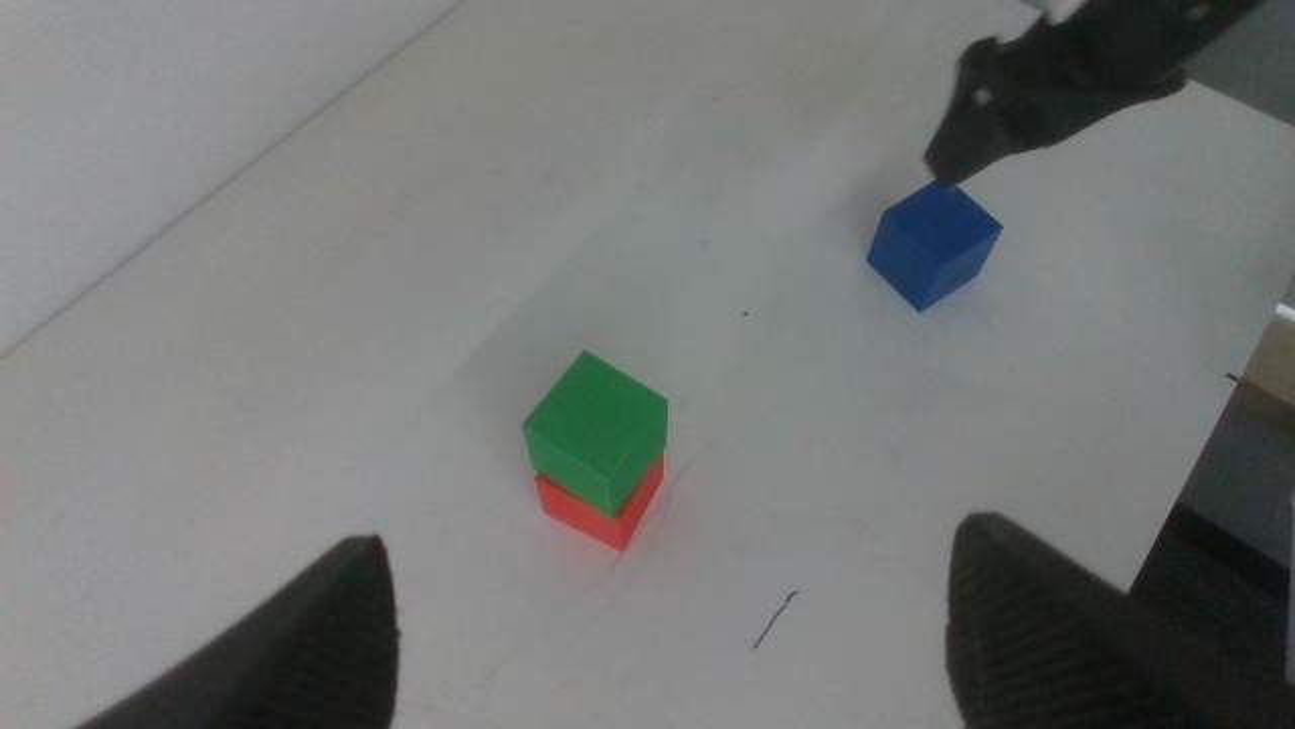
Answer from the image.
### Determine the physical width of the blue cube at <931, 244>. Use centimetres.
6.9cm.

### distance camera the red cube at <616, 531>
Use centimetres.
47.9cm.

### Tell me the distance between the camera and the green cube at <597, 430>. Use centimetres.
41.5cm.

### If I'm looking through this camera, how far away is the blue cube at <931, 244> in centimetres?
55.0cm.

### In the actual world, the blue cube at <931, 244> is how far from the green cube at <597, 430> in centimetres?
25.6cm.

